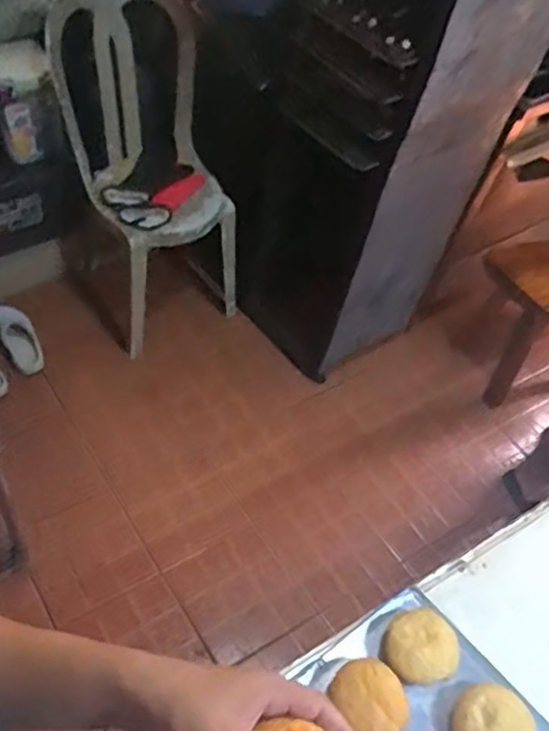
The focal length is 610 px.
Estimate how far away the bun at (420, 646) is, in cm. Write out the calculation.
Endpoints: (420, 607), (420, 685)
Actual span ~ 9.6 cm
Apparent span = 685 - 607 = 78 px
Depth = focal length * actual span / apparent span = 610 * 9.6 / 78 = 75.1 cm
